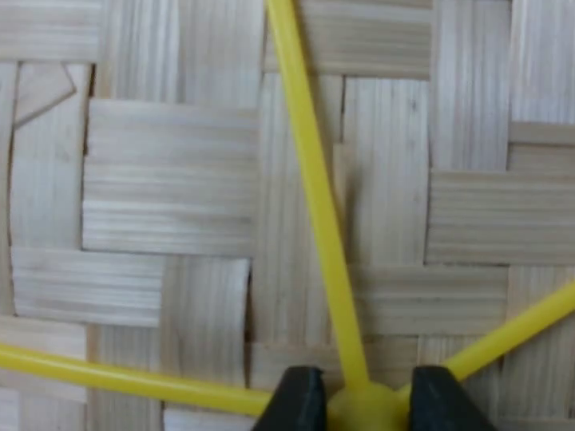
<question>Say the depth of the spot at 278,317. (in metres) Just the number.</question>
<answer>0.121</answer>
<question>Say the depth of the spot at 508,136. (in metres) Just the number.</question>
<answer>0.115</answer>
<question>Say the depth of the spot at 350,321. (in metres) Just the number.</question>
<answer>0.117</answer>
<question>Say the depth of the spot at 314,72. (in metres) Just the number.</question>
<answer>0.116</answer>
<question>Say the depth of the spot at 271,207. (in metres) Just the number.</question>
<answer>0.118</answer>
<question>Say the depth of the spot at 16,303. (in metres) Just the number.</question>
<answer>0.127</answer>
